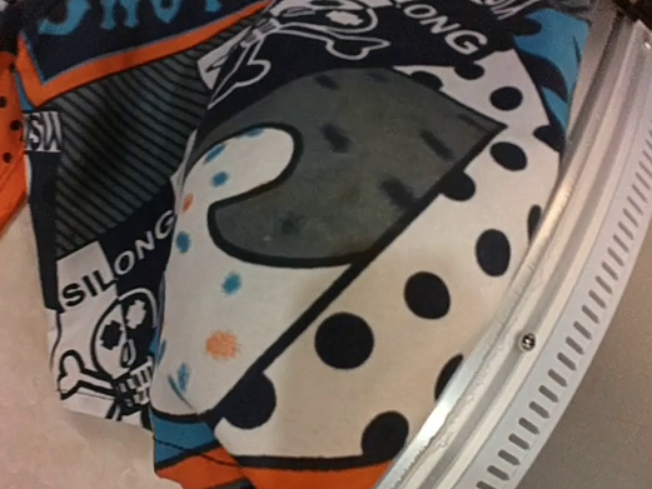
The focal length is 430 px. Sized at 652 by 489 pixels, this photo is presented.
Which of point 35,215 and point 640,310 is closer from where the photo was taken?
point 35,215

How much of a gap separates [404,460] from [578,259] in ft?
0.493

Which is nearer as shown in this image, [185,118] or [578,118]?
[185,118]

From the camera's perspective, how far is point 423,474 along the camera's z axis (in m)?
0.198

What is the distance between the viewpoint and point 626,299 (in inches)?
8.73

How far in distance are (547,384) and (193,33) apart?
0.273 m

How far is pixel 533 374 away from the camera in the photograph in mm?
210

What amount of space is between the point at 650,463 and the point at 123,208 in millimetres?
371

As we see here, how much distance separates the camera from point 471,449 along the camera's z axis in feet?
0.662

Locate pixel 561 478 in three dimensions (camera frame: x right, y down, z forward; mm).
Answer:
(145, 140, 205)

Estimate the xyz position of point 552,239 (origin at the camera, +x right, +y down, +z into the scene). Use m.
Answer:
(0.129, -0.004, 0.219)

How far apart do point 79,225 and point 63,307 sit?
0.042 m

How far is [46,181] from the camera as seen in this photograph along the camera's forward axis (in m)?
0.182

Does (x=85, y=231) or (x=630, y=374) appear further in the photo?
(x=630, y=374)

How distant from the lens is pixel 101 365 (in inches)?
7.18

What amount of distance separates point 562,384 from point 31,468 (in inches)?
12.13

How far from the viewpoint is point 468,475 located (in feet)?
0.656

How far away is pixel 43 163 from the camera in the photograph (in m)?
0.181

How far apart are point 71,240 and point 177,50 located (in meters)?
0.111

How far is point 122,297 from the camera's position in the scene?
188mm

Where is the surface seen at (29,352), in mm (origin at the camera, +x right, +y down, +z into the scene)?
(-159, 57, 185)
